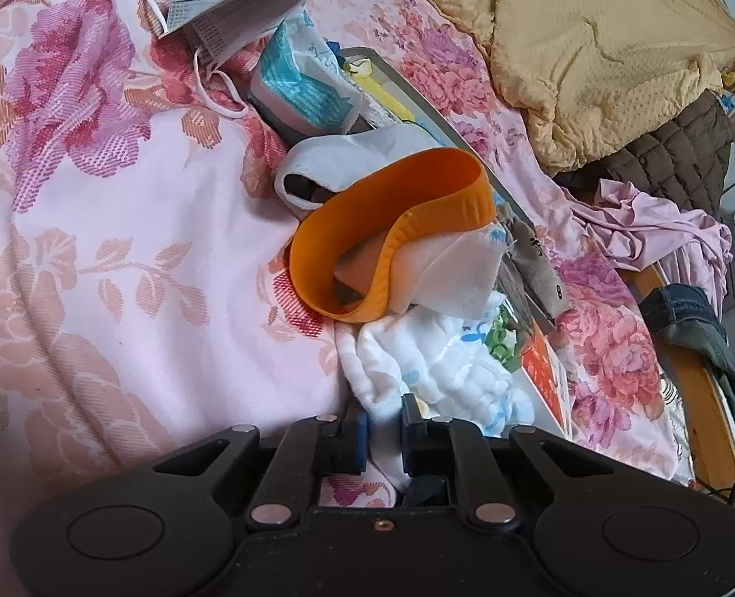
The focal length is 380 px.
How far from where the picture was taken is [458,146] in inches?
19.58

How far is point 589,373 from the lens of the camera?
419mm

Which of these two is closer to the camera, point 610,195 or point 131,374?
point 131,374

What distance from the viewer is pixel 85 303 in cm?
9.6

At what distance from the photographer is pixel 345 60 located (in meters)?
0.366

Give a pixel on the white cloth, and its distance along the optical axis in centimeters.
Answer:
[421, 369], 17.4 centimeters

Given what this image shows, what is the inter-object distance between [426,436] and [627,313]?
496mm

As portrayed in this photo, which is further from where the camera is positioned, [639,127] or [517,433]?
[639,127]

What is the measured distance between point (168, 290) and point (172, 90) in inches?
4.14

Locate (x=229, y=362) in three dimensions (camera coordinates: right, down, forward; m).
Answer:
(-0.046, 0.021, 0.120)

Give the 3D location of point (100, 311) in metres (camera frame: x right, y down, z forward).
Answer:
(-0.085, 0.003, 0.100)

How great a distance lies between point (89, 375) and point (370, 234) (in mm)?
123

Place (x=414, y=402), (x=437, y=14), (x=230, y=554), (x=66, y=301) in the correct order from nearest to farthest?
1. (x=230, y=554)
2. (x=66, y=301)
3. (x=414, y=402)
4. (x=437, y=14)

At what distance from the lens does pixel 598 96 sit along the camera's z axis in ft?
2.509

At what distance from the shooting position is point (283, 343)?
13.9cm

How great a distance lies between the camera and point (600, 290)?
0.504 meters

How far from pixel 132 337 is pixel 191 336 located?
21mm

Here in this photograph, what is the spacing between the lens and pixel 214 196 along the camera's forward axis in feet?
0.437
